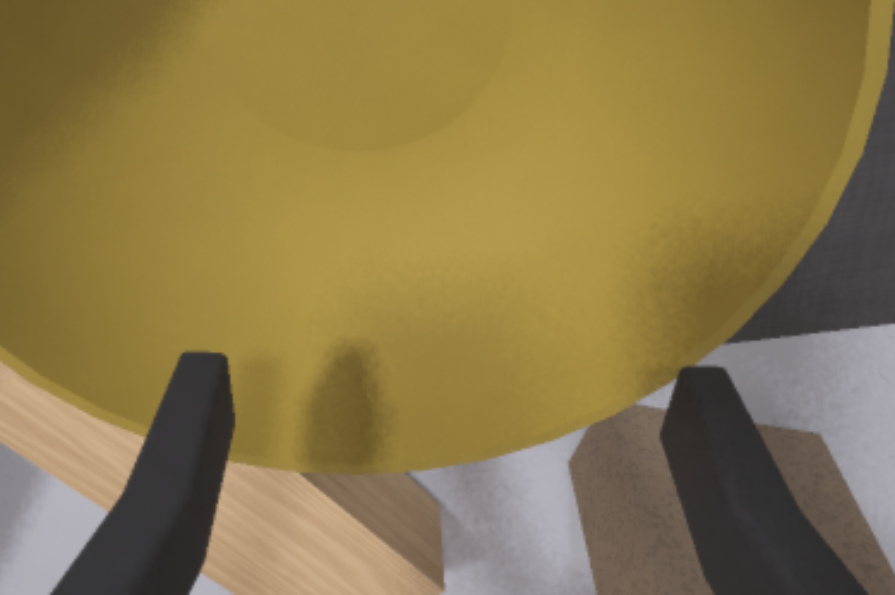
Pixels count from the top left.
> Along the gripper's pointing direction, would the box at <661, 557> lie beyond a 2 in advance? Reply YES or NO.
NO
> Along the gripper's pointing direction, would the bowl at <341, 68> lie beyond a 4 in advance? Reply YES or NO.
NO
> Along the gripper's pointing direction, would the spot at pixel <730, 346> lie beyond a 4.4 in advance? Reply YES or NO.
NO
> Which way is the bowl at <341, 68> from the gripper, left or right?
Easy: left.
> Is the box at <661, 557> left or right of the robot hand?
Pretty sure it's right.
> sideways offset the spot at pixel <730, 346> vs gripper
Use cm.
About 8.0 cm right.
